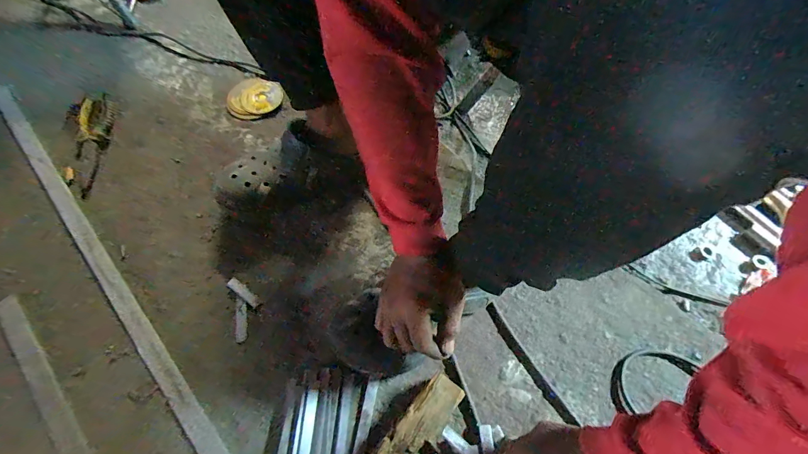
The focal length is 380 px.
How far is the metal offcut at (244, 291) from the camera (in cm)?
50.6
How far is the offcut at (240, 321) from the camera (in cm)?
49.0
